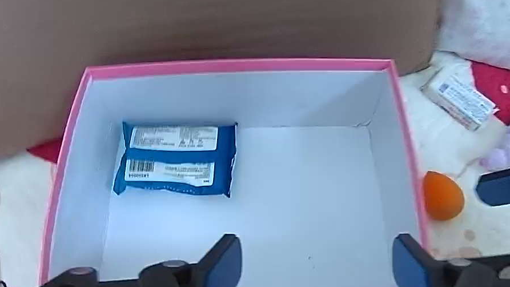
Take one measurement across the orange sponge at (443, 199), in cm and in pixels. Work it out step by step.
Actual span: about 4.8 cm
Edges: (441, 172), (446, 221)
Span in pixels = sqrt((446 - 441)^2 + (221 - 172)^2) = 49 px
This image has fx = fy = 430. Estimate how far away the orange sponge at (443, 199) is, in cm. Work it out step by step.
Distance from the camera = focal length * actual span / span in pixels = 430 * 4.8 / 49 = 42.1 cm
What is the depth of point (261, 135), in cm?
44.2
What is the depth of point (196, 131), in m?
0.420
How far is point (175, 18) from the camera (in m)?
0.364
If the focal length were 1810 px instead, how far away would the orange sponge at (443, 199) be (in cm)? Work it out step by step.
Distance from the camera = focal length * actual span / span in pixels = 1810 * 4.8 / 49 = 177.3 cm
